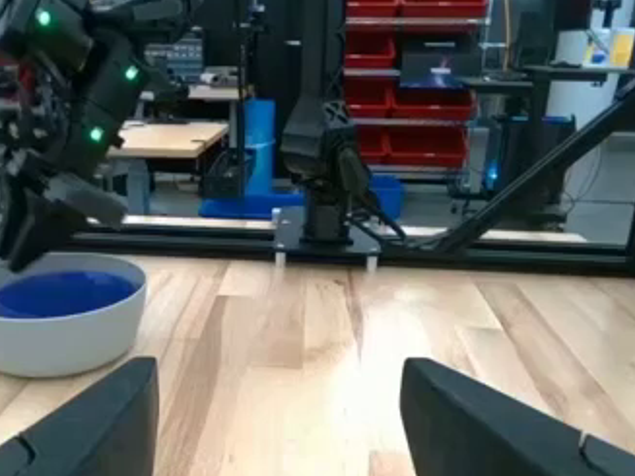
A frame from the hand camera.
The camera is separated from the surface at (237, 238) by 80.9 cm.
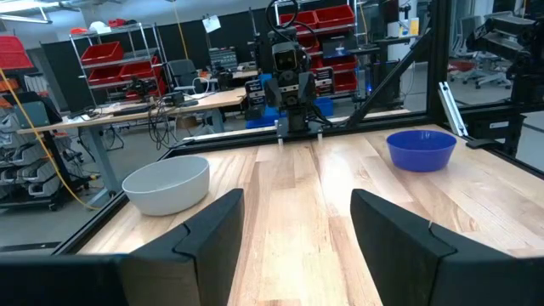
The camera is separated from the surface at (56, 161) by 259.2 cm.
